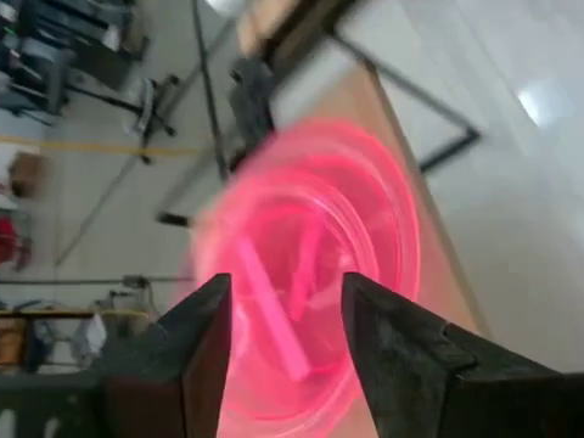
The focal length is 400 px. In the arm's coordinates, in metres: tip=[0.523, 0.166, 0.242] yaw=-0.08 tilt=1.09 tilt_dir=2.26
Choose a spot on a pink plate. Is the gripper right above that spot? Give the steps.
Pink plate: at (329, 231)
Where the gripper would land: (465, 314)
Error right in the image ≈ -0.054 m
Error up in the image ≈ 0.047 m
Image right, in the arm's axes = (cos(yaw), sin(yaw)) = (cos(-0.08), sin(-0.08)) = (0.997, -0.080)
Image up, in the arm's axes = (-sin(yaw), cos(yaw)) = (0.080, 0.997)
Move = error right × image right + error up × image up = -0.054 × (0.997, -0.080) + 0.047 × (0.080, 0.997) = (-0.050, 0.051) m
Goal = tip + move = (0.523, 0.166) + (-0.050, 0.051) = (0.473, 0.217) m
Distance to move = √((-0.050)² + 0.051²) = 0.071 m
Lined up (within 0.02 m)? 0.071 ≥ 0.02, so no
